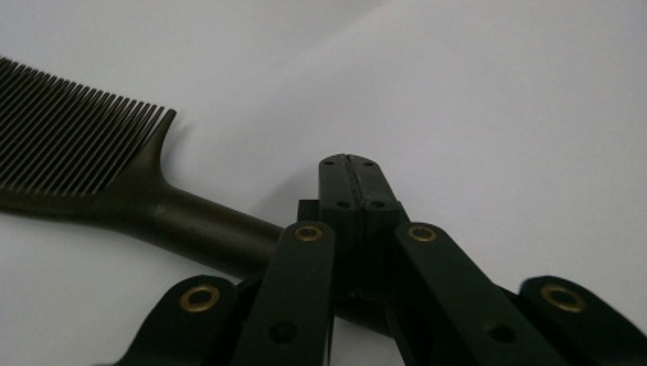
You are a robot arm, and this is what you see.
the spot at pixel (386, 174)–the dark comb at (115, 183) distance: 8.7 centimeters
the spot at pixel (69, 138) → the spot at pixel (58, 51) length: 5.0 centimeters
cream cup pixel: not in frame
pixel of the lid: not in the image
